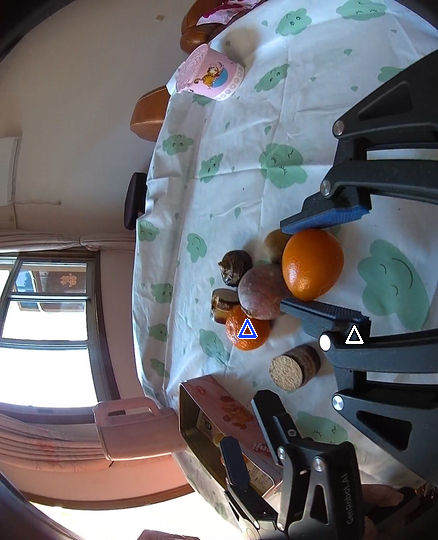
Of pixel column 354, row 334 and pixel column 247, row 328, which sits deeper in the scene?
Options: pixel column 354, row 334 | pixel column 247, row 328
pixel column 247, row 328
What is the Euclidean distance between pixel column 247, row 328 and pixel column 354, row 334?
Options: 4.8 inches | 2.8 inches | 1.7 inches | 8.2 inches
4.8 inches
